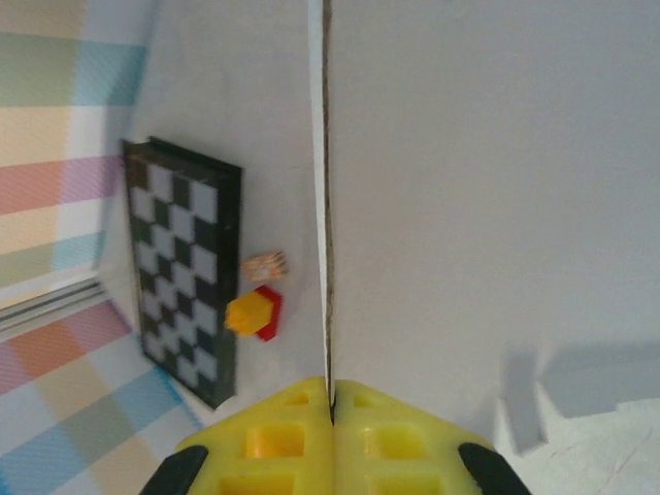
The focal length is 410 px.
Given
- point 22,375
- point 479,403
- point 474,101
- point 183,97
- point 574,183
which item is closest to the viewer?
point 574,183

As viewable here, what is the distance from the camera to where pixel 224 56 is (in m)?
0.427

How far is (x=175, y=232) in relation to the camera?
1.659 ft

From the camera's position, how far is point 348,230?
401 mm

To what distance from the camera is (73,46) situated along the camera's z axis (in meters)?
0.441

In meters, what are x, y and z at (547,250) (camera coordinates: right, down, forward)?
(0.166, 0.001, 0.301)

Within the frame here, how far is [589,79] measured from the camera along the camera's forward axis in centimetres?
25.7

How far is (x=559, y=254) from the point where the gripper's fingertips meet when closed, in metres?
0.269

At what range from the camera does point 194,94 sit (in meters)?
0.471

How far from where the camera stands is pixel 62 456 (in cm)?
63.4

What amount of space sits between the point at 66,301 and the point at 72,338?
0.074 meters

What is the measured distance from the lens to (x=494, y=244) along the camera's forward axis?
1.060 ft

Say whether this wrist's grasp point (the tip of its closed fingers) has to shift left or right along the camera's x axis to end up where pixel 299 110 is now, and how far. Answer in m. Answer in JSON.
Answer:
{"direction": "left", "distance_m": 0.026}

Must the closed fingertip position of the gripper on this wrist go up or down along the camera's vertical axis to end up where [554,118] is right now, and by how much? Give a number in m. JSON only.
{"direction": "up", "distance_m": 0.124}

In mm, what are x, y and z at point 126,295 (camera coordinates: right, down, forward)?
(-362, 85, 735)

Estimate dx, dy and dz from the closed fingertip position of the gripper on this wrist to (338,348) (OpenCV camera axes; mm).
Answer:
(14, 77, 364)

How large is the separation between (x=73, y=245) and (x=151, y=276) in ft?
0.742

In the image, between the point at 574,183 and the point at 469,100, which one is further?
the point at 469,100

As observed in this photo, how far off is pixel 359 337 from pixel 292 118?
0.778 feet

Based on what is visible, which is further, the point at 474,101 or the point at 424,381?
the point at 424,381

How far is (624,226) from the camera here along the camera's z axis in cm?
27.0

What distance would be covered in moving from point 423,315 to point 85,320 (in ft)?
2.271

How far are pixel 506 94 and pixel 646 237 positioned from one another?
13.3cm

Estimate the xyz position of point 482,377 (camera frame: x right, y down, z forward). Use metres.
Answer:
(0.142, 0.117, 0.364)

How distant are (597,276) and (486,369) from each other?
12.4cm

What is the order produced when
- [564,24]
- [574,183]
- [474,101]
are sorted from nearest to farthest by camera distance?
[564,24] → [574,183] → [474,101]

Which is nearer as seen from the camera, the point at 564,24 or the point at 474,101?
the point at 564,24
